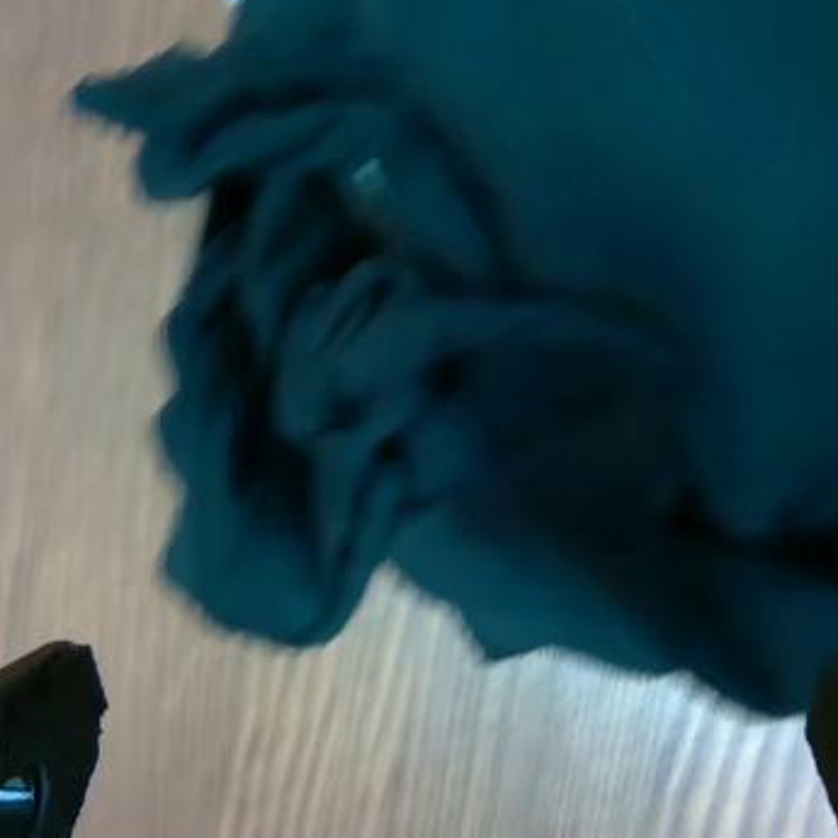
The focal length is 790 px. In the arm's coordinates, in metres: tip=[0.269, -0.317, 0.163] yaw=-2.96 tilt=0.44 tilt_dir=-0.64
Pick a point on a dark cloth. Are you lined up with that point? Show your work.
Dark cloth: at (603, 331)
Where the gripper would land: (572, 517)
Error right in the image ≈ 0.008 m
Error up in the image ≈ 0.041 m
Image right, in the arm's axes = (cos(yaw), sin(yaw)) = (cos(-2.96), sin(-2.96)) = (-0.984, -0.181)
Image up, in the arm's axes = (-sin(yaw), cos(yaw)) = (0.181, -0.984)
Move = error right × image right + error up × image up = 0.008 × (-0.984, -0.181) + 0.041 × (0.181, -0.984) = (0.000, -0.042) m
Goal = tip + move = (0.269, -0.317) + (0.000, -0.042) = (0.269, -0.359) m
Length of the move = √(0.000² + (-0.042)²) = 0.042 m
Lined up (within 0.02 m)? 0.042 ≥ 0.02, so no
